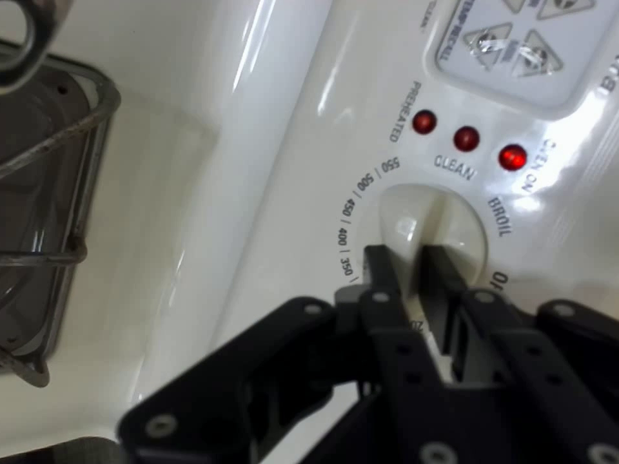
More than 26 centimeters between the camera and the stove knob at (412, 216)? Answer yes or no.

no

depth of the point at (485, 186)

approximately 17 centimeters

If you stretched a string from the point at (31, 431) straight to the stove knob at (412, 216), how long would it be?

approximately 36 centimeters

please estimate depth for the point at (31, 431)

approximately 37 centimeters

Tell me the distance from the viewpoint to the point at (198, 122).

approximately 34 centimeters

